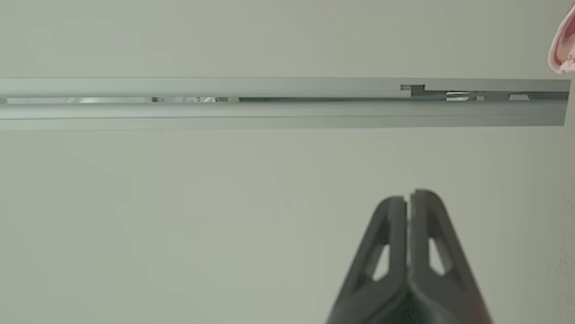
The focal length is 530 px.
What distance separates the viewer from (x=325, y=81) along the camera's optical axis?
794 millimetres

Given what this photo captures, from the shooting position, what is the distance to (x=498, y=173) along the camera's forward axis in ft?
2.601

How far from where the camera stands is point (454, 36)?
0.721 meters

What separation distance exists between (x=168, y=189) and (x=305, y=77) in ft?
1.010

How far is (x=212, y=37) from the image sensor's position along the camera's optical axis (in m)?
0.799

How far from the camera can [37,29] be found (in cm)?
84.9

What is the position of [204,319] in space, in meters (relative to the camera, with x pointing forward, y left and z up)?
(1.045, 0.151, -0.294)

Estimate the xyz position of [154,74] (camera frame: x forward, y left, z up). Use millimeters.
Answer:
(845, 193, 132)

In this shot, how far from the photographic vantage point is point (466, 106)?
0.764 m

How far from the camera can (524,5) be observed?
0.682 metres

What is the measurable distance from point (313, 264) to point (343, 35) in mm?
409

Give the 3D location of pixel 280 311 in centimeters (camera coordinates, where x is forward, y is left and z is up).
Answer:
(100.5, 1.2, -27.7)

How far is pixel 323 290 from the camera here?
0.958m

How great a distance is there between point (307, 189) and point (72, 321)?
1.814 feet

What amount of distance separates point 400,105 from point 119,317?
677mm

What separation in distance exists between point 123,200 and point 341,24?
478 mm

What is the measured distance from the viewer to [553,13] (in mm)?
668

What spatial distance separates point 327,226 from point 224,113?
24.8 cm
